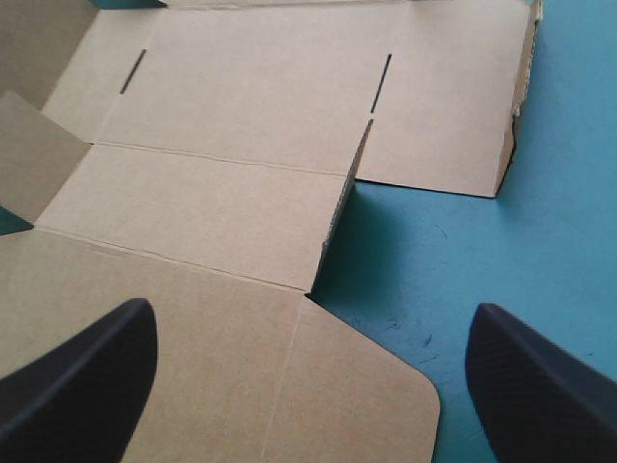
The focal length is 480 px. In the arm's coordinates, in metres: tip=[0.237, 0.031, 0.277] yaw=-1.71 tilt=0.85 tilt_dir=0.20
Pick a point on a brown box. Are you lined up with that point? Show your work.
Brown box: at (241, 193)
Spot straight below the gripper: (421, 390)
Offset right in the picture ≈ -0.134 m
Offset up in the picture ≈ 0.153 m
Picture right, in the arm's axes = (cos(yaw), sin(yaw)) = (cos(-1.71), sin(-1.71)) = (-0.139, -0.990)
Picture up, in the arm's axes = (-sin(yaw), cos(yaw)) = (0.990, -0.139)
Move = offset right · picture right + offset up · picture up = -0.134 · (-0.139, -0.990) + 0.153 · (0.990, -0.139) = (0.170, 0.111) m
New position = tip + move = (0.237, 0.031) + (0.170, 0.111) = (0.407, 0.142) m
Length of the move = √(0.170² + 0.111²) = 0.203 m
Lined up (within 0.02 m)? 0.203 ≥ 0.02, so no
